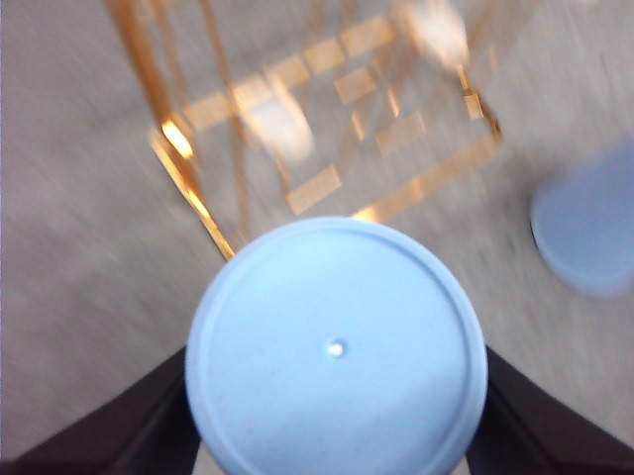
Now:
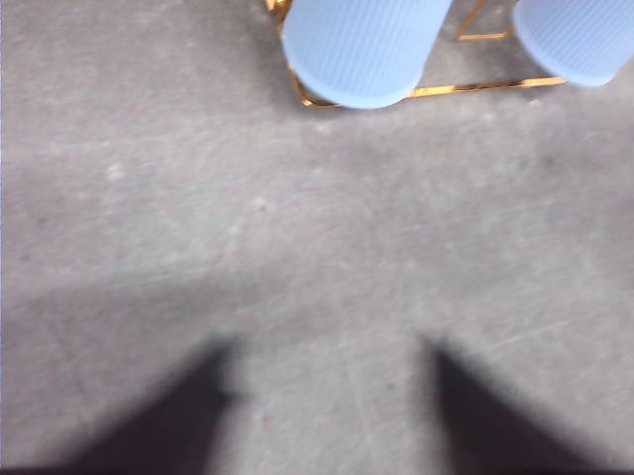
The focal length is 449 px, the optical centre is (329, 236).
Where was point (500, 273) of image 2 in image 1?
hidden
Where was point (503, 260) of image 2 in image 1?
hidden
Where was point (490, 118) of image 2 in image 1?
[437, 220]
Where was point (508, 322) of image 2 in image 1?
hidden
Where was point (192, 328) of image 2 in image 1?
out of view
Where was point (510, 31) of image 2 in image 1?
[431, 112]
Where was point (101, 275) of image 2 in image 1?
out of view
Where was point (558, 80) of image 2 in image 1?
[494, 146]
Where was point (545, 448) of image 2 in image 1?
on the gripper
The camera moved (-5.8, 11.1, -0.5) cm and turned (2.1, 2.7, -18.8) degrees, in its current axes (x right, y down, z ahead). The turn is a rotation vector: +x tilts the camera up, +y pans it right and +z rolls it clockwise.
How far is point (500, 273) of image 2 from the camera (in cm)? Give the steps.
Match in image 1: hidden, so can't triangulate
Depth by eye ≈ 29.3 cm
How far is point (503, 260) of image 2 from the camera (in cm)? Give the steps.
Match in image 1: hidden, so can't triangulate
Depth by eye ≈ 29.7 cm
